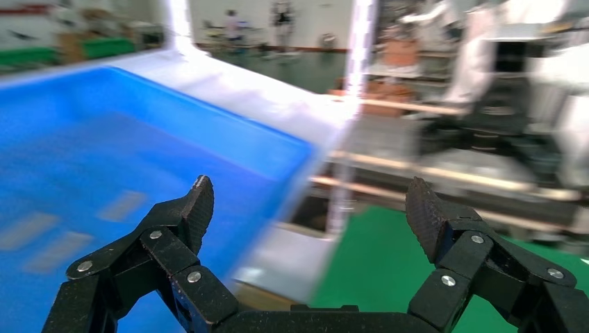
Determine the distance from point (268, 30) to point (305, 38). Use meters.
approx. 0.64 m
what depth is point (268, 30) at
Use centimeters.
approx. 516 cm
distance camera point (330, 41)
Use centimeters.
approx. 518 cm
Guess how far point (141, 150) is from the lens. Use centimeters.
approx. 41 cm
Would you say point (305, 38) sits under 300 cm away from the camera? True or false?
false
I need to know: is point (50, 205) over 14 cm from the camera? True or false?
true
